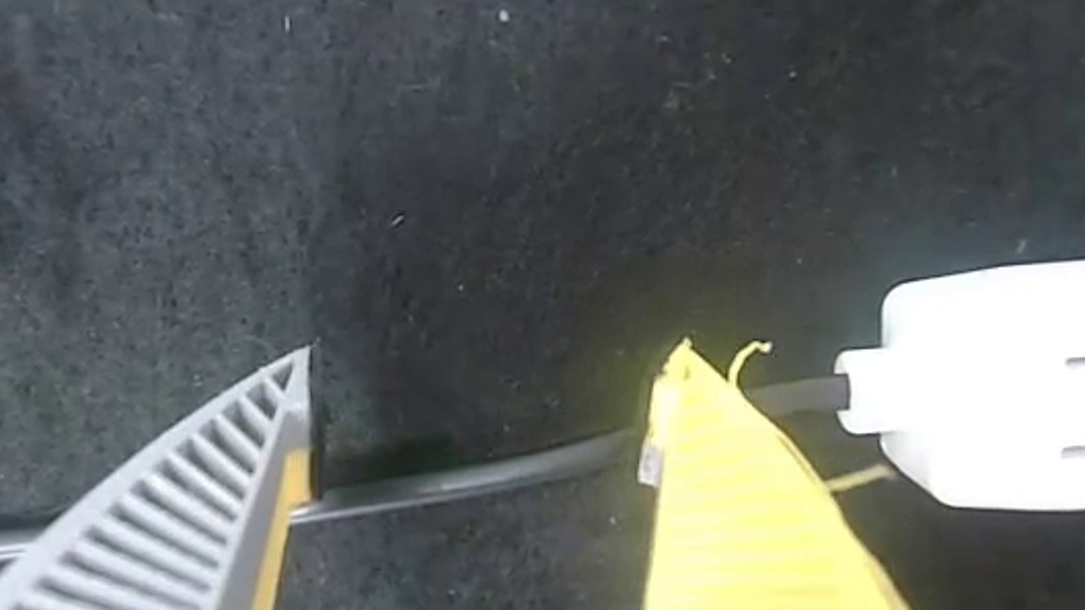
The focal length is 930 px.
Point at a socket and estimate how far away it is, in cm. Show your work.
Location: (997, 380)
Opposite edges: (965, 274), (965, 508)
Size in pixels = 508 − 274 = 234 px
Actual size ≈ 3.1 cm
Distance from the camera = focal length × actual size / size in pixels = 930 × 3.1 / 234 = 12.3 cm
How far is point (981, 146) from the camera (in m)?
0.134
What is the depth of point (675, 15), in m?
0.131
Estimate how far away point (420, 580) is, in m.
0.143
